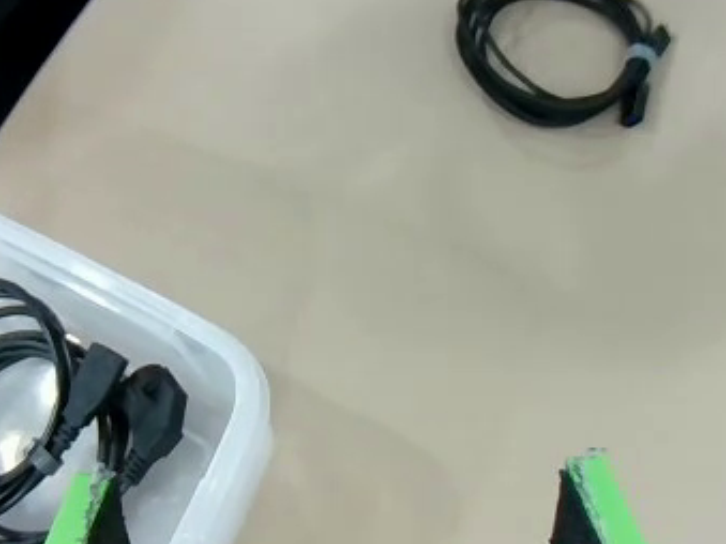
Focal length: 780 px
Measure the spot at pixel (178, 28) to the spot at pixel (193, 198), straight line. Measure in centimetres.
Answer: 15.5
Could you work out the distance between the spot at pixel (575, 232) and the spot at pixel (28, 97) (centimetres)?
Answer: 42.3
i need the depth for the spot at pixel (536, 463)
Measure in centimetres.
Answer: 41.2
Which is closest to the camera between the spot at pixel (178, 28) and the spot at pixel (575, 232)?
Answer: spot at pixel (575, 232)
